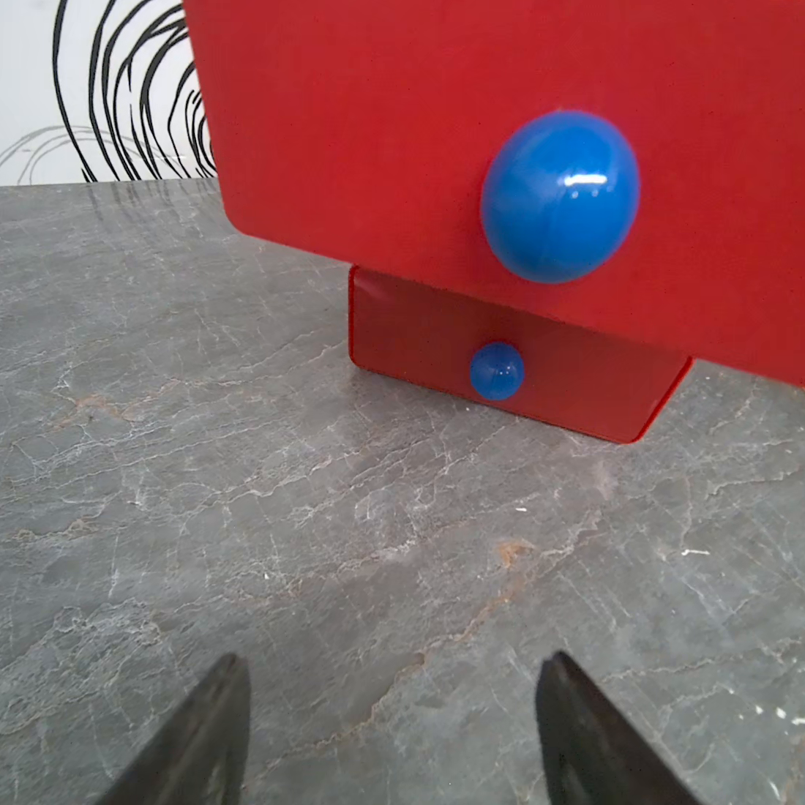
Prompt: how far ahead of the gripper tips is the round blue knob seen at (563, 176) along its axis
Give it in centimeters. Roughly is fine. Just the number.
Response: 4

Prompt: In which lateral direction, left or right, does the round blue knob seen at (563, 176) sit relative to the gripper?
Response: right

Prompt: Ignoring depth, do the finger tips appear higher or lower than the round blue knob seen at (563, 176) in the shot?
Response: lower

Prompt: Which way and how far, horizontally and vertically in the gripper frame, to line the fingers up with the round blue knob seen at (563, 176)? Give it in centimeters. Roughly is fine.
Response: 3 right, then 8 up

